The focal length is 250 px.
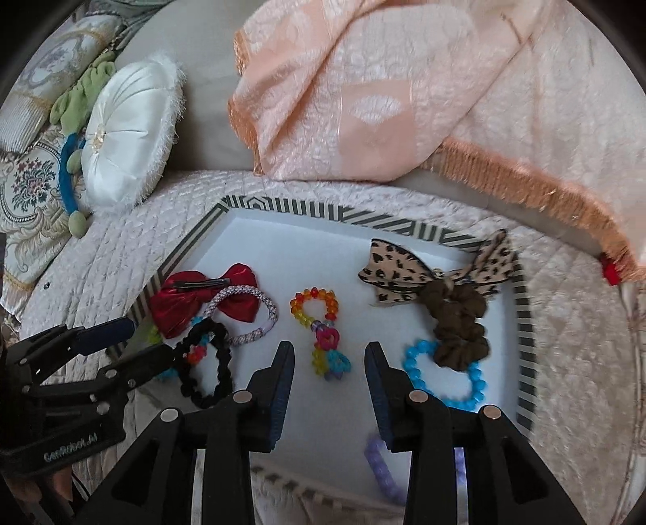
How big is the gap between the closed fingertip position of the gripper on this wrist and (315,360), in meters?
0.05

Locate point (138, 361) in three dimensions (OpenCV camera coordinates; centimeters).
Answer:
(-10.5, 4.2, 10.7)

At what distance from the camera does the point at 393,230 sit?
232mm

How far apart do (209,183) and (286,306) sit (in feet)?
1.13

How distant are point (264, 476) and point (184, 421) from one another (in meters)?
0.07

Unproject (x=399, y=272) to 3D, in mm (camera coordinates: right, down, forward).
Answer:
(57, -11, 187)

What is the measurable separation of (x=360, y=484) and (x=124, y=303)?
31.3cm

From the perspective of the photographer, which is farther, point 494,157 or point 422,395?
point 494,157

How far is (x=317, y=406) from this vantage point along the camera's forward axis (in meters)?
0.16

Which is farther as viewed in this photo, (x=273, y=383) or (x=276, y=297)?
(x=276, y=297)

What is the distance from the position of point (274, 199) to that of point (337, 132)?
131 mm

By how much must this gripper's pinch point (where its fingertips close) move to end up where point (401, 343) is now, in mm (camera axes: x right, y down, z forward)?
(58, 7, 54)

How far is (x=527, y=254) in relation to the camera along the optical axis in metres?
0.23

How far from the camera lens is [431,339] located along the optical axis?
182 millimetres

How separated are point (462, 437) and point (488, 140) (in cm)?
29.9

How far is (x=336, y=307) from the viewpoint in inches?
7.93

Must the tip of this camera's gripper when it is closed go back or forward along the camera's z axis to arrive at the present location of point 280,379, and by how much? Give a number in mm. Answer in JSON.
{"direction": "back", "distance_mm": 39}

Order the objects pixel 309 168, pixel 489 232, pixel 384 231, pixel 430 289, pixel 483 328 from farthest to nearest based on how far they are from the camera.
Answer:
1. pixel 309 168
2. pixel 489 232
3. pixel 384 231
4. pixel 430 289
5. pixel 483 328

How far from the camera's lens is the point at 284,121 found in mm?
288

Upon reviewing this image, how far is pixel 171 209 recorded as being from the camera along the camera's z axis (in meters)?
0.35

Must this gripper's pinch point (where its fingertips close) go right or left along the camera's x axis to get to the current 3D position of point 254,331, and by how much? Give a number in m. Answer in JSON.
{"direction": "left", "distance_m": 0.058}

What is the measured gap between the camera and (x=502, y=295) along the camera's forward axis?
195 mm

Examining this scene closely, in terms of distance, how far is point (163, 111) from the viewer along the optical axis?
29.8 cm

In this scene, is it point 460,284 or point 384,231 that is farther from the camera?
point 384,231

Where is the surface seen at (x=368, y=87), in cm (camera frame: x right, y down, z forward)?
(5.3, -24.6, 23.3)

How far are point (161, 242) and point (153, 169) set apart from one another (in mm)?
179

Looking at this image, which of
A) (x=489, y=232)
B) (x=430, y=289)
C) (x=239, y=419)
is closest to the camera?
(x=239, y=419)
